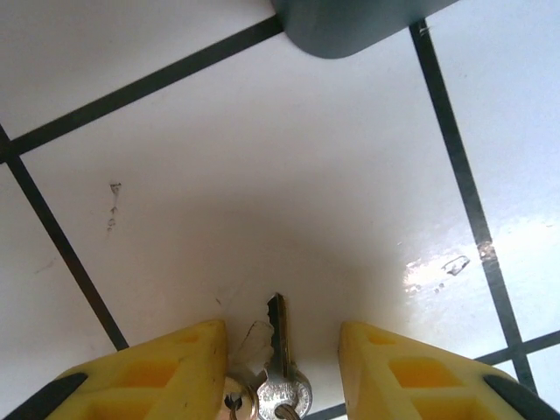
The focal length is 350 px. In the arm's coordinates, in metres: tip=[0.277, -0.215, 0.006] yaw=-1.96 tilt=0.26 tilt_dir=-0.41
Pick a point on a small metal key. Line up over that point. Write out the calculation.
Small metal key: at (286, 387)
Spot straight below the gripper: (283, 338)
Gap right in the picture ≈ 0.001 m
Gap up in the picture ≈ -0.015 m
Picture right, in the arm's axes = (cos(yaw), sin(yaw)) = (cos(-1.96), sin(-1.96)) = (-0.379, -0.925)
Picture up, in the arm's axes = (-sin(yaw), cos(yaw)) = (0.925, -0.379)
Move = gap right · picture right + gap up · picture up = 0.001 · (-0.379, -0.925) + (-0.015) · (0.925, -0.379) = (-0.014, 0.005) m
Target = tip + move = (0.277, -0.215) + (-0.014, 0.005) = (0.263, -0.210) m
Length of the move = √((-0.014)² + 0.005²) = 0.015 m
Lined up already (within 0.02 m)? 0.015 < 0.02, so yes
